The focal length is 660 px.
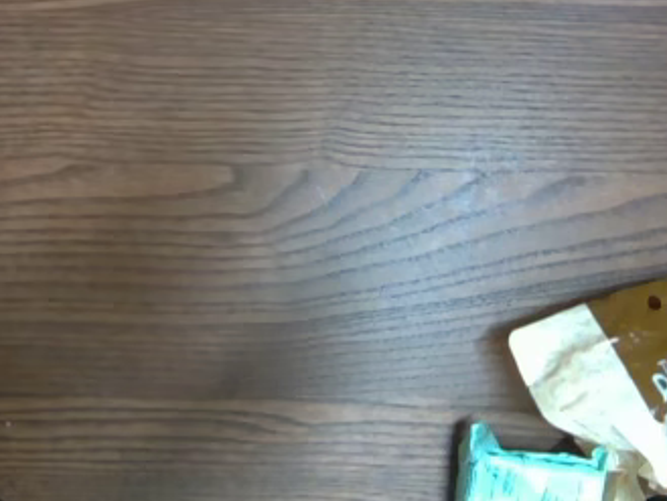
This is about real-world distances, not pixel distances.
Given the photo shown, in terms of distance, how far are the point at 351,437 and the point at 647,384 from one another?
0.479 ft

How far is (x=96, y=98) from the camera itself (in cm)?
34.3

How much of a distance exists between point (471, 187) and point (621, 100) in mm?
94

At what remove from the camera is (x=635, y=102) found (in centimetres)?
36.2

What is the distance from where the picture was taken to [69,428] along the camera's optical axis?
33.5 cm

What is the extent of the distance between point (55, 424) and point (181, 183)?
143 mm

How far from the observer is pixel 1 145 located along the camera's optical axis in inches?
13.33

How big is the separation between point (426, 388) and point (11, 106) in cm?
26.3

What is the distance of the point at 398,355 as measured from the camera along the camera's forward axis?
34.8 cm

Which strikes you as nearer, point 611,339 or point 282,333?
point 611,339

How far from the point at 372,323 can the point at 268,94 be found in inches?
5.18

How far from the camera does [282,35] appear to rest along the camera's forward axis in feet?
1.151

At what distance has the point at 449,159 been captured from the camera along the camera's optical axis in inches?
13.94

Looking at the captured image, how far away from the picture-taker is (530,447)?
35.1 cm

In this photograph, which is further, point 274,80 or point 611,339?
point 274,80

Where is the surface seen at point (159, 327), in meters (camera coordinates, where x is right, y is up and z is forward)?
(-0.091, -0.040, 0.340)

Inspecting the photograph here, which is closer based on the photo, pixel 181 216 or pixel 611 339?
pixel 611 339

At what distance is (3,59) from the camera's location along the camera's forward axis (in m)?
0.340

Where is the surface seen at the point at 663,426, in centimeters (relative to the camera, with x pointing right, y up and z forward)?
(15.0, -8.0, 29.8)

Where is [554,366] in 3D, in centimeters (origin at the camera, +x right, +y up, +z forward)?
(10.6, -5.6, 31.6)

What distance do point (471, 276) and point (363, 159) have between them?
3.32 inches
